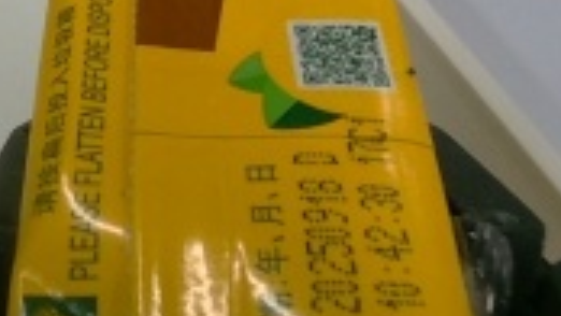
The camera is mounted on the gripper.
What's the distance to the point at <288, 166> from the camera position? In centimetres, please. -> approx. 7.6 cm
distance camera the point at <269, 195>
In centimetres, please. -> approx. 7.4 cm
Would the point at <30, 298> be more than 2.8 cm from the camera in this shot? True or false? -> true
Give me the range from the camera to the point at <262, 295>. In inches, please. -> approx. 2.7 in
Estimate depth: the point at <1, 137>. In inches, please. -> approx. 8.8 in
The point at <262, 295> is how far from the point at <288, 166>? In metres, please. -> approx. 0.014 m
